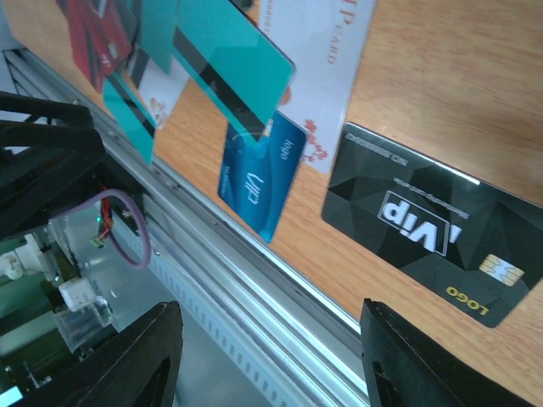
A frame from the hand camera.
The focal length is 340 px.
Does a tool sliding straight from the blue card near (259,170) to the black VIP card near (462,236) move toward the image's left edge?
No.
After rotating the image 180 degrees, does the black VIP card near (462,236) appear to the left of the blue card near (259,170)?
Yes.
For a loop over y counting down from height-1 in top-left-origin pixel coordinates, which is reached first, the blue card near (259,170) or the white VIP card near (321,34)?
The blue card.
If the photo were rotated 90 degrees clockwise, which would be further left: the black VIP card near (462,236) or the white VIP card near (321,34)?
The black VIP card.
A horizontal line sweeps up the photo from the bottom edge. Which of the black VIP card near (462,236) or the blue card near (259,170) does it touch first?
The black VIP card.
